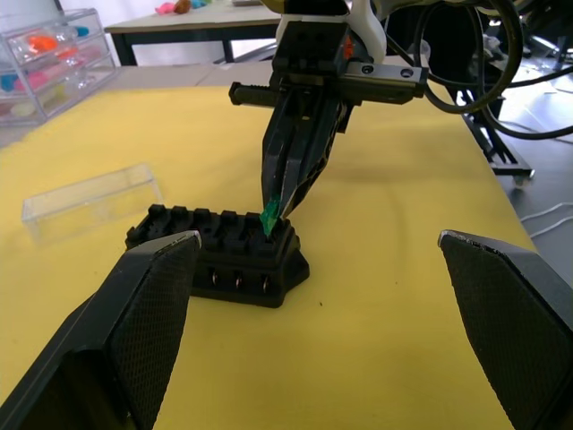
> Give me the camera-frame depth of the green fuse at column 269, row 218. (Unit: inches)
7.1 in.
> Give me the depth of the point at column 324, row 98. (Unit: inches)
7.7 in.
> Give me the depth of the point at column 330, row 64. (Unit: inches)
7.2 in.
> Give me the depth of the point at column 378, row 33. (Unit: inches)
8.1 in.
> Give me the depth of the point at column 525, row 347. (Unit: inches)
2.6 in.
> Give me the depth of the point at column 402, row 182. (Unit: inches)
10.3 in.
